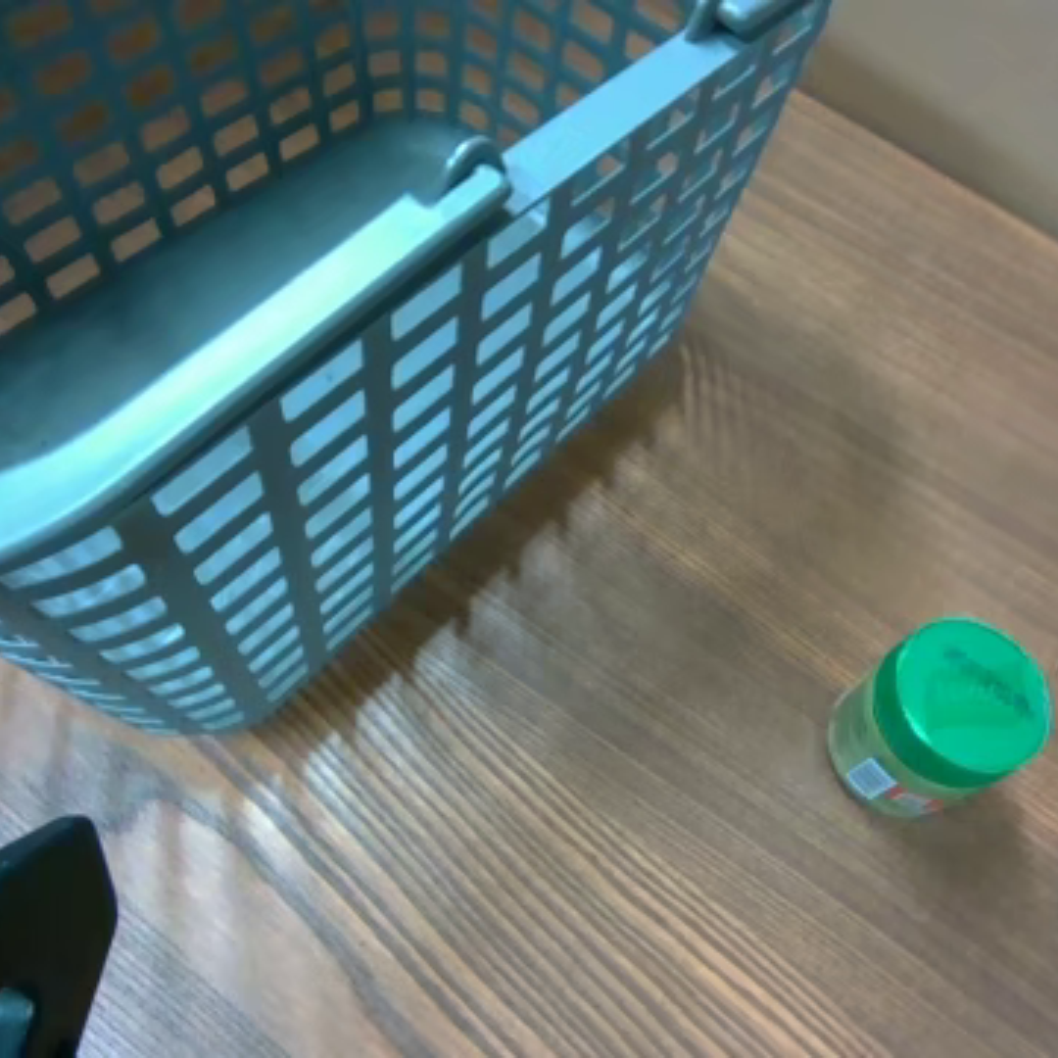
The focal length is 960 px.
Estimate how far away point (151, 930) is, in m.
0.38
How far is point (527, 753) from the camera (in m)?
0.43
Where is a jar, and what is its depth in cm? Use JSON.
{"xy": [938, 721], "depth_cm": 37.4}
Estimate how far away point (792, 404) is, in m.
0.55
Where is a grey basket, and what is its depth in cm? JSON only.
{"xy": [157, 289], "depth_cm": 50.6}
